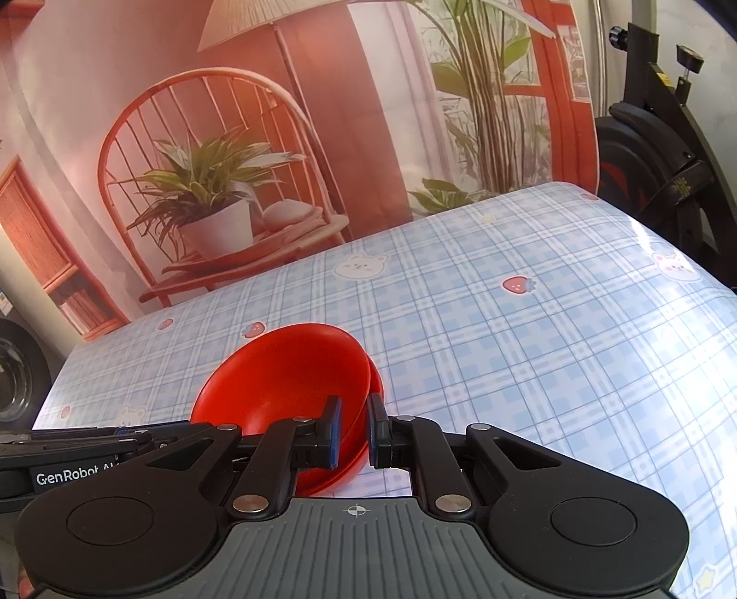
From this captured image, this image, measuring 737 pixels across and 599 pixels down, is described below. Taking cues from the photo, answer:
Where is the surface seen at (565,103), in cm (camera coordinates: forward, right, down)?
(41.4, 36.4, -37.2)

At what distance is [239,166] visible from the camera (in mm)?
489

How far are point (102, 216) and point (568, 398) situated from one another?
732 mm

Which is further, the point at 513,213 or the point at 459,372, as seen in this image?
the point at 513,213

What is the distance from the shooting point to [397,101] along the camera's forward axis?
0.45 meters

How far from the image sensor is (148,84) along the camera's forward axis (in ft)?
1.20

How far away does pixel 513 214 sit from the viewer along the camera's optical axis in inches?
14.48

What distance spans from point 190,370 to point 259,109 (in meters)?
0.38

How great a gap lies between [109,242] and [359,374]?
63.9cm

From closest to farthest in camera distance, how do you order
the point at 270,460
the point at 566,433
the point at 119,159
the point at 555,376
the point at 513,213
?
the point at 270,460, the point at 566,433, the point at 555,376, the point at 513,213, the point at 119,159

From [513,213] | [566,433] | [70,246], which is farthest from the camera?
[70,246]

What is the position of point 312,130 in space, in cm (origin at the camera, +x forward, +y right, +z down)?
(46.8, -6.1, -29.2)

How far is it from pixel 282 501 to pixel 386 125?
0.54 metres

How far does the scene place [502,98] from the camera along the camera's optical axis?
431 millimetres

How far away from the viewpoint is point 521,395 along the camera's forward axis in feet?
0.69

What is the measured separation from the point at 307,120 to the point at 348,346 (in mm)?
429

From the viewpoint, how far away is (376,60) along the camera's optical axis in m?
0.40

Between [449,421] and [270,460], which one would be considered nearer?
[270,460]

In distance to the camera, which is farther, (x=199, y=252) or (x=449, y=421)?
(x=199, y=252)

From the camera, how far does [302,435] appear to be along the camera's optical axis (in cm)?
9.4

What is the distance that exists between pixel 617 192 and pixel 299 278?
2.263 feet

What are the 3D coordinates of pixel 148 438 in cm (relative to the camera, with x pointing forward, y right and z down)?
(16.5, -11.7, 6.7)

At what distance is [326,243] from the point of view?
1.989ft
